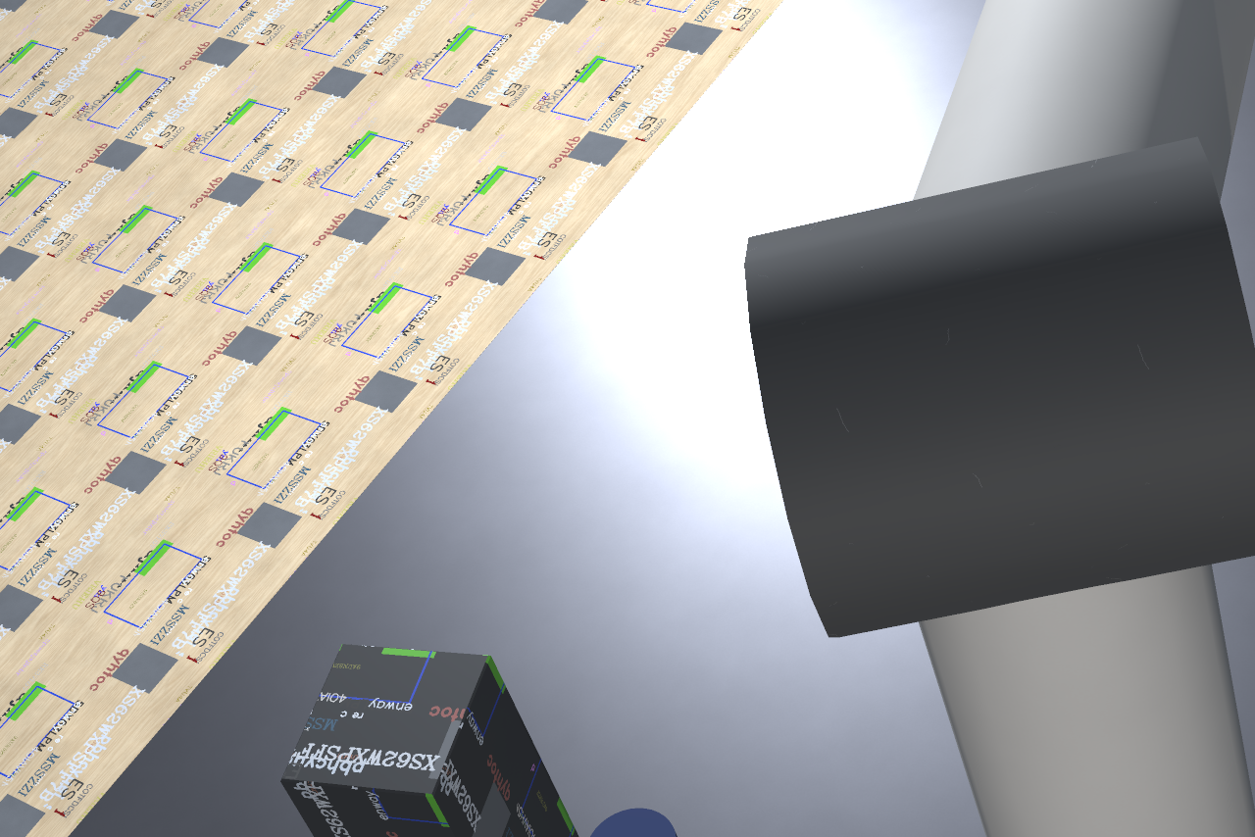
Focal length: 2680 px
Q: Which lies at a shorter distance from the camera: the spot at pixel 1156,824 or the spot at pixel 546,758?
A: The spot at pixel 1156,824 is closer.
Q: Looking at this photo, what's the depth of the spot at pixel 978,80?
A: That's 0.73 m.
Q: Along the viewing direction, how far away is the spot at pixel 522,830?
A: Close to 1.10 m.
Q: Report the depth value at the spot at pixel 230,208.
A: I'd estimate 3.02 m.
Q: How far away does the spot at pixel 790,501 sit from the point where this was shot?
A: Estimated at 0.62 m.
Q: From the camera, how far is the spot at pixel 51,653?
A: It's about 2.61 m away.
